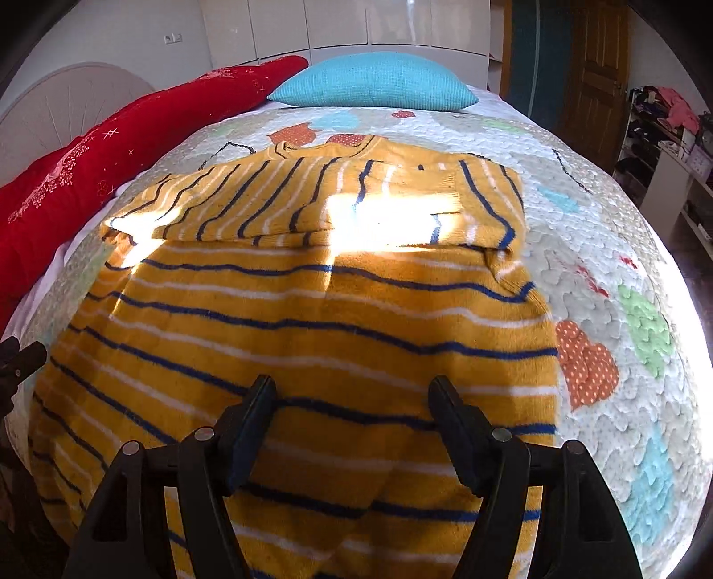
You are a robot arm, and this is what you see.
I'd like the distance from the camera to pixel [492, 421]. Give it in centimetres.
10.7
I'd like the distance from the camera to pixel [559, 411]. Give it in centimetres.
10.8
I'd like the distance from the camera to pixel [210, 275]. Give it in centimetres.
17.8
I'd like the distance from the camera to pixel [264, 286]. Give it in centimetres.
16.7
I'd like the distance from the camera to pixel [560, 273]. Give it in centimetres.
16.5
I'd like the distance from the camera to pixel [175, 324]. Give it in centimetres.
15.3
